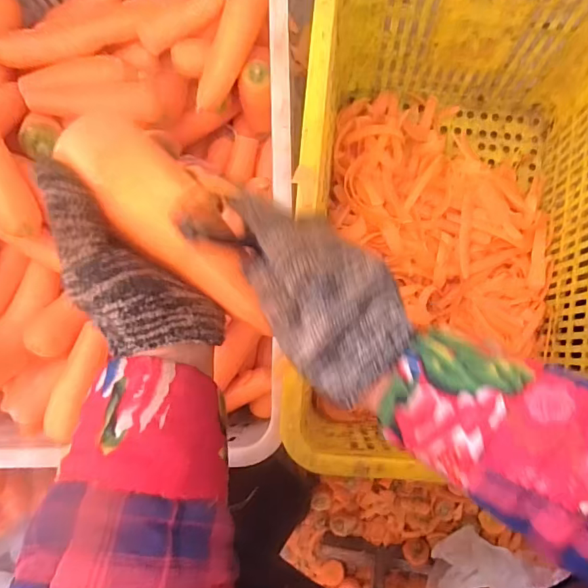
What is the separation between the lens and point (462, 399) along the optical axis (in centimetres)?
22.7

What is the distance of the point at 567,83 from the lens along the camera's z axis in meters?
0.643

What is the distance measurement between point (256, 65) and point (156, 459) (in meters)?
0.448

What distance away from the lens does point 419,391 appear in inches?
9.35

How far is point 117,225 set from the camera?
276 mm

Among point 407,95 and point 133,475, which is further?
point 407,95

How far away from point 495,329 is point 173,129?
0.479 m

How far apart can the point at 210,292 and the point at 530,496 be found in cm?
21.3

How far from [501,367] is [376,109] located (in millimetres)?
576

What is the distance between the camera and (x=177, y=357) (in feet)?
0.883

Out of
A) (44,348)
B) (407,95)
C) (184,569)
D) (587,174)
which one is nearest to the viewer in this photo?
(184,569)

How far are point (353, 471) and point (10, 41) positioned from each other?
22.02 inches

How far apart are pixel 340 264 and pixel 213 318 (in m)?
0.090

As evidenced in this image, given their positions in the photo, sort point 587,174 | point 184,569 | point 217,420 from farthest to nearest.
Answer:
point 587,174 > point 217,420 > point 184,569

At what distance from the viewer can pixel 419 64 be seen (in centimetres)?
67.2

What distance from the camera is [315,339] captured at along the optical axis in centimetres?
25.0

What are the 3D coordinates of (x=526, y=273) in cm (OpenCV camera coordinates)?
(33.7, -2.7, 64.8)

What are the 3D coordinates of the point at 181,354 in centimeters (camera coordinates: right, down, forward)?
(-6.1, 3.6, 27.1)

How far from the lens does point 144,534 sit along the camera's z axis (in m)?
0.232

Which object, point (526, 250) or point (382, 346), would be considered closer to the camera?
point (382, 346)

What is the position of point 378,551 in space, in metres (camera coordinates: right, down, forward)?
(0.126, 0.390, 0.650)

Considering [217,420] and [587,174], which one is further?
[587,174]

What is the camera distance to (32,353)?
0.469 metres
